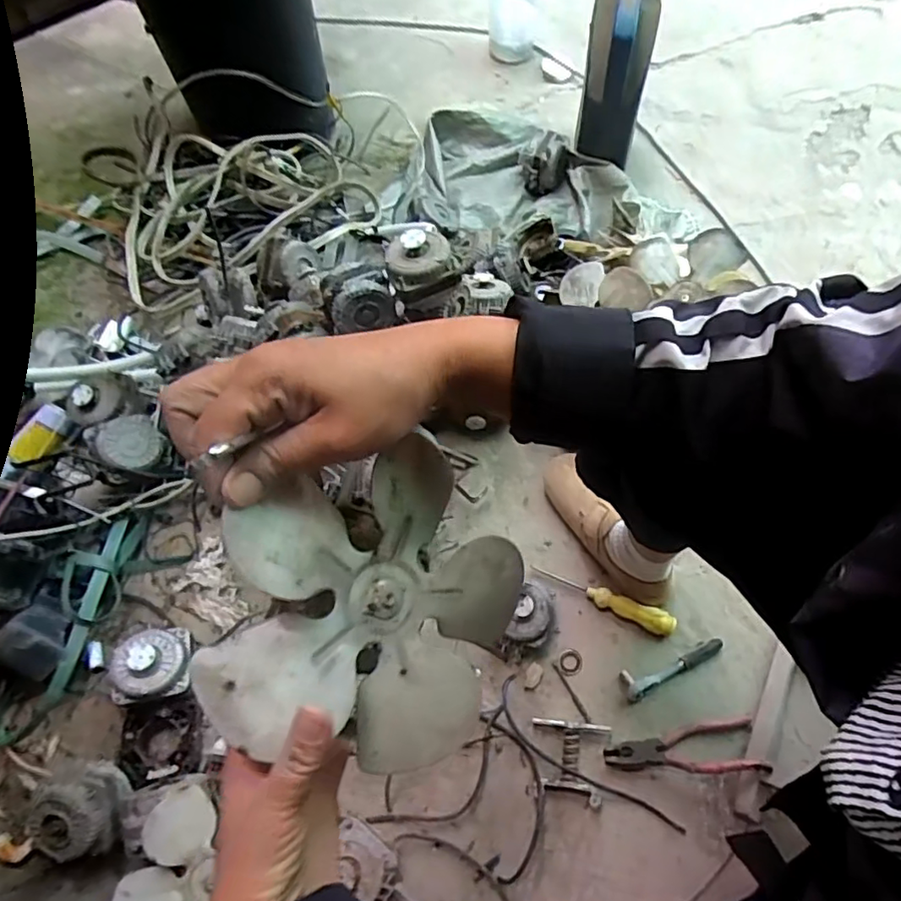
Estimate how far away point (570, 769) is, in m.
0.713
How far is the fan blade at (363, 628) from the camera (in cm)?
32.1
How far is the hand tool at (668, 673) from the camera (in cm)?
77.6
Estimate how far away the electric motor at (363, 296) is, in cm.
74.6
